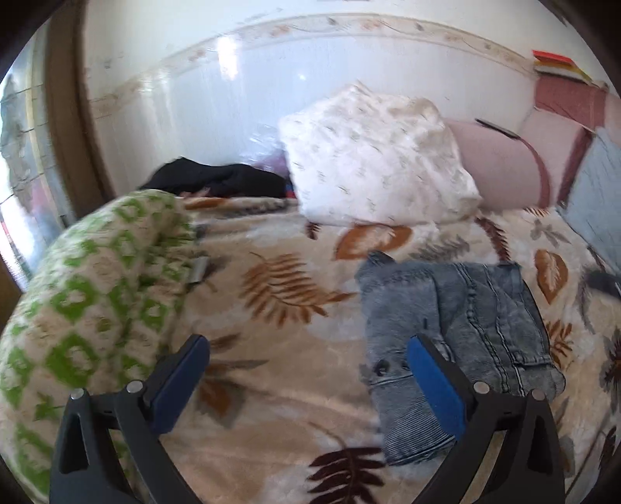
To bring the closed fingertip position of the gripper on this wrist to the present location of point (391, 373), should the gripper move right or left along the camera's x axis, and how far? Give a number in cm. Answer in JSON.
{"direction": "right", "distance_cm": 6.6}

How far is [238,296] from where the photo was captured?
321 mm

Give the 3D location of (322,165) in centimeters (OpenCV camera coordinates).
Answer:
(3.0, -19.0, 42.0)

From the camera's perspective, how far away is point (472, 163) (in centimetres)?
44.0

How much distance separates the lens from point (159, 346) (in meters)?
0.231

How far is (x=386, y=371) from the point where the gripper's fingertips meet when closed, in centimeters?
8.8

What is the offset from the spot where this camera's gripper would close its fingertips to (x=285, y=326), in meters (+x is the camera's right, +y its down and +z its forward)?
(-0.025, 0.035, 0.144)

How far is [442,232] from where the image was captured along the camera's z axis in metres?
0.388

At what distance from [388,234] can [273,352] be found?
291 millimetres

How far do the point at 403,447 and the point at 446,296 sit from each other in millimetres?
144

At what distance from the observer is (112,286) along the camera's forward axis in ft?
0.549

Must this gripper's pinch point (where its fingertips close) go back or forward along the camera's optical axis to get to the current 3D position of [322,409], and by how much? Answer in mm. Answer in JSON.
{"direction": "forward", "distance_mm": 59}

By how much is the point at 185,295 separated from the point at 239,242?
0.146 meters

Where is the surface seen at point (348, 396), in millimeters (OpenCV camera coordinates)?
(39, 121, 196)

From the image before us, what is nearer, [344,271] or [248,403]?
[248,403]

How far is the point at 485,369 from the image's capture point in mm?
131

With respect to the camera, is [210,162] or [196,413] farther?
[210,162]

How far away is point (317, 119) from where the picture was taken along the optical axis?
43.5cm

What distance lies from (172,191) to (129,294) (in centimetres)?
41.9

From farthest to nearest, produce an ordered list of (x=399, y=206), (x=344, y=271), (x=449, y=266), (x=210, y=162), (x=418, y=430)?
(x=210, y=162), (x=399, y=206), (x=344, y=271), (x=449, y=266), (x=418, y=430)

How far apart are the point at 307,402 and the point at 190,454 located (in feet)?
0.407

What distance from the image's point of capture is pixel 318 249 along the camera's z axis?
39.8 centimetres

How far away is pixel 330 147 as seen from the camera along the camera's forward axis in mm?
414

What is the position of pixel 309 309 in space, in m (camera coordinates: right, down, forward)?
(0.004, 0.053, 0.292)

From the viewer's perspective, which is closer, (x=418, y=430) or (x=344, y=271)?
(x=418, y=430)

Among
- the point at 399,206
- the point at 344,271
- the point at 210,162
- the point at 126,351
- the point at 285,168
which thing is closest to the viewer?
the point at 126,351

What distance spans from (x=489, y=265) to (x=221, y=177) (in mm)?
535
